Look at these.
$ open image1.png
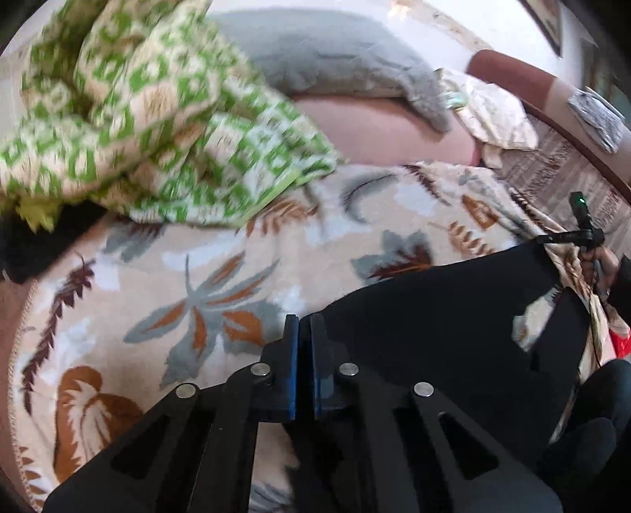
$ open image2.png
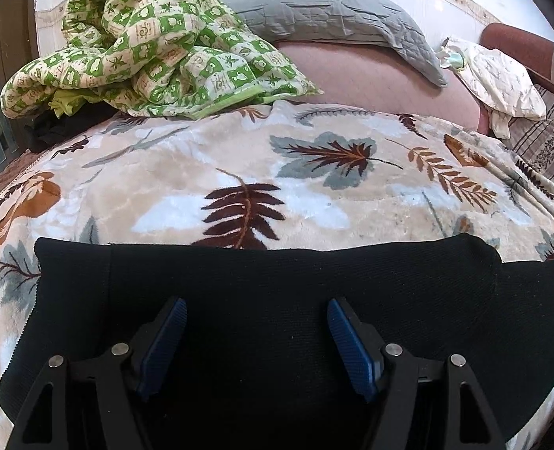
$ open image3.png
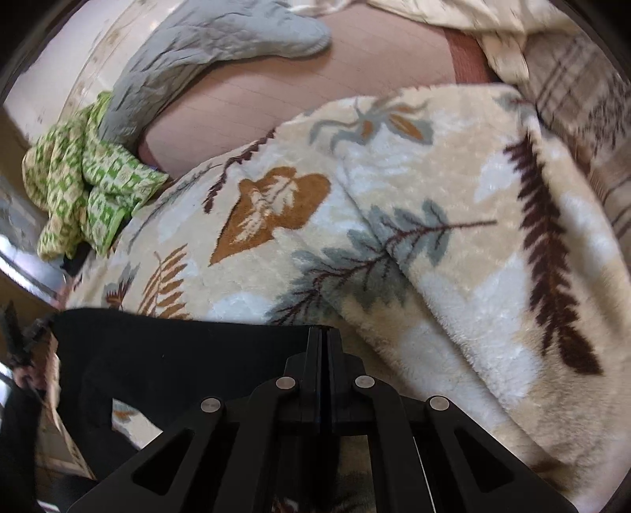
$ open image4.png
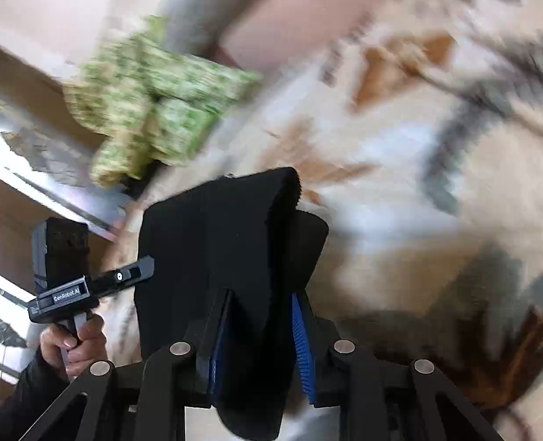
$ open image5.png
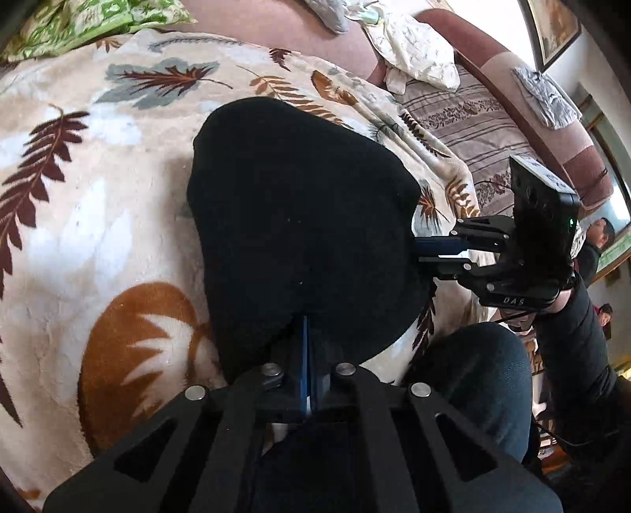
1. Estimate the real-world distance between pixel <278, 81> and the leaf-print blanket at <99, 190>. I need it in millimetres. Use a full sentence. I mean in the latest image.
Taking depth into account, pixel <278, 81> and the leaf-print blanket at <99, 190> are 305 millimetres apart.
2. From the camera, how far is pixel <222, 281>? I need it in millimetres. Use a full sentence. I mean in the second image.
Relative to the camera, pixel <222, 281> sits at a depth of 111 millimetres.
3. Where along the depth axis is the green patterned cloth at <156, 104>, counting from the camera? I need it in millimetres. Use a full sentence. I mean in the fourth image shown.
From where the picture was taken, the green patterned cloth at <156, 104> is about 573 millimetres away.
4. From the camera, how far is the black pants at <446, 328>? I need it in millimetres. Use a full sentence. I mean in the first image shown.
The black pants at <446, 328> sit 164 millimetres from the camera.
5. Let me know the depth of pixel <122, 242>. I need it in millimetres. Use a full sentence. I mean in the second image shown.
The camera's distance to pixel <122, 242> comes out to 131 millimetres.
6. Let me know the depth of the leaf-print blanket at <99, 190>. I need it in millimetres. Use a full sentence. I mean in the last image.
Along the camera's viewing axis, the leaf-print blanket at <99, 190> is 107 millimetres out.
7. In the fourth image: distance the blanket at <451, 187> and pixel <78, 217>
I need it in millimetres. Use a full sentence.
The distance from the blanket at <451, 187> to pixel <78, 217> is 1390 millimetres.
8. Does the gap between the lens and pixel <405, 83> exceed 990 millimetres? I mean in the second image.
no
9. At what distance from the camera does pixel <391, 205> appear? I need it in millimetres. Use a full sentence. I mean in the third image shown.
Pixel <391, 205> is at a depth of 165 millimetres.
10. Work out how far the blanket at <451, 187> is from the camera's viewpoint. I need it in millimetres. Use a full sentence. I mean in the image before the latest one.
The distance from the camera to the blanket at <451, 187> is 136 millimetres.
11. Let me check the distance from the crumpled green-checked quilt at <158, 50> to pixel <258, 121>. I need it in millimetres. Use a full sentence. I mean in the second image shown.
Pixel <258, 121> lies at a distance from the crumpled green-checked quilt at <158, 50> of about 216 millimetres.
